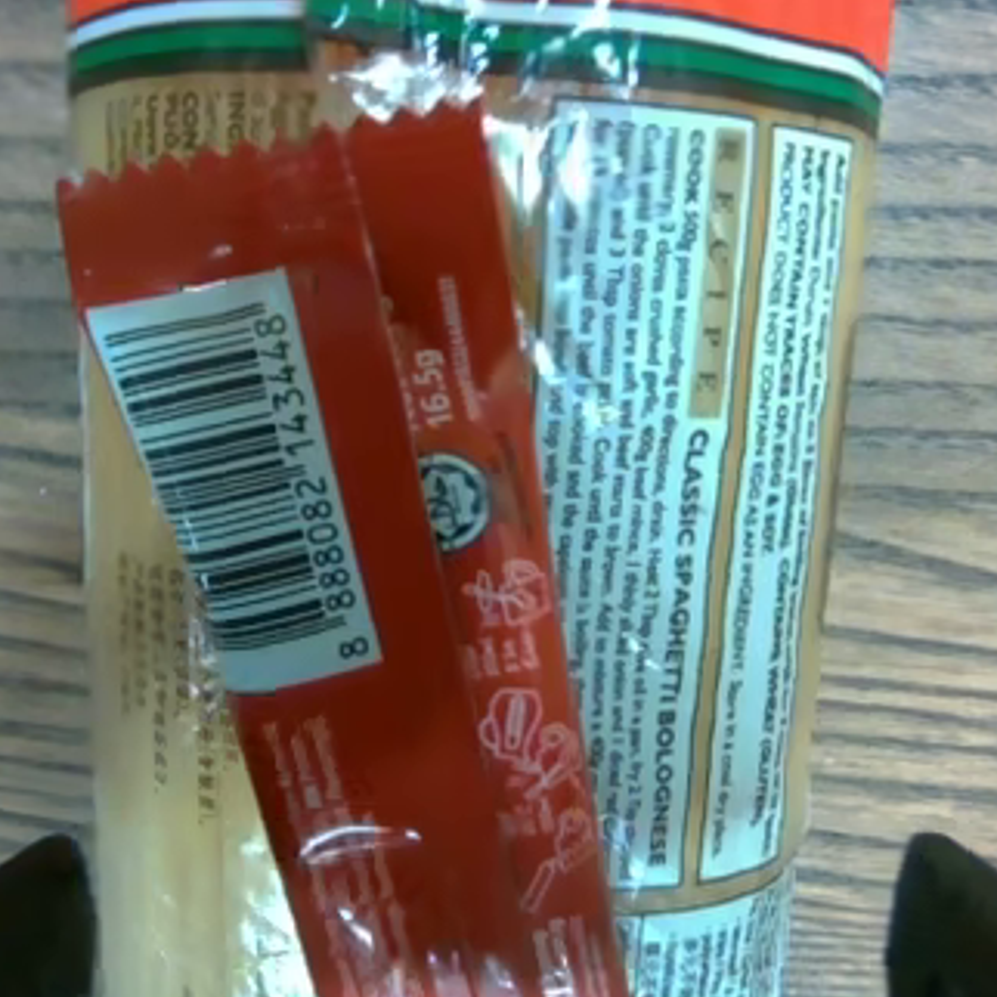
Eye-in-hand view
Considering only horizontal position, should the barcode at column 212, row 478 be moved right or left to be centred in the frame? Right.
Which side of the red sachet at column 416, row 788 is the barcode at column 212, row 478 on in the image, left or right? Left.
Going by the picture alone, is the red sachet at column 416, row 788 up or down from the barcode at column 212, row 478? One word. Down.
